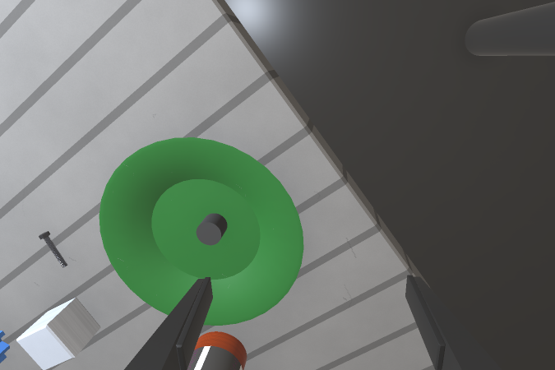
gripper tip distance to the cap at [211, 228] ... 0.104 meters
side offset from the fingertips to the cube at [59, 335] ... left 0.181 meters
the bolt at [53, 248] distance from fingertips ... 0.225 meters
distance from fingertips to the plate at [170, 212] ... 0.138 meters
the cube at [59, 335] offset from the fingertips along pointing direction ... 0.078 meters
